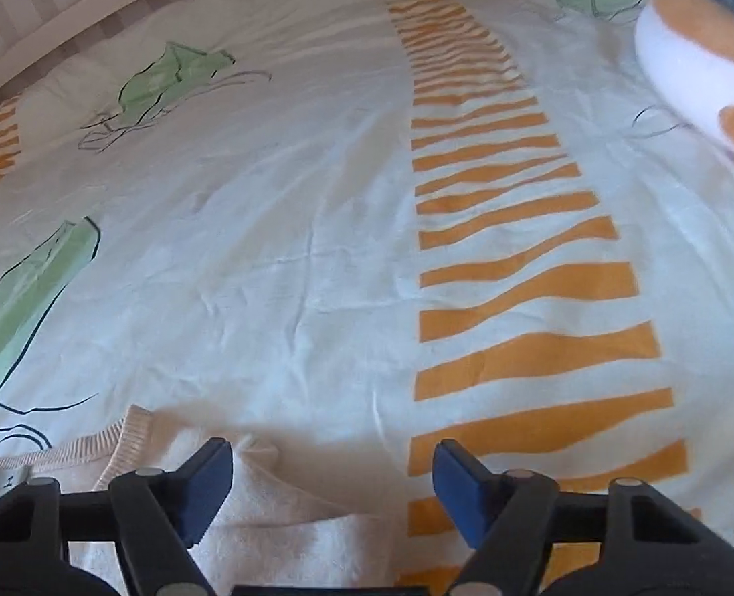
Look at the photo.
Input: If I'm looking through this camera, how far away is pixel x=475, y=378?
Output: 18.5 cm
Input: Guess how far pixel x=138, y=458 is from the lens.
Output: 19.6 cm
Input: Seen from the camera, which is farther off, pixel x=505, y=65 or pixel x=726, y=579?
Output: Pixel x=505, y=65
Input: Of the two, pixel x=204, y=17 and pixel x=317, y=417, which one is farther back?
Output: Pixel x=204, y=17
Input: Say the depth of pixel x=344, y=469.
Output: 17.4 cm
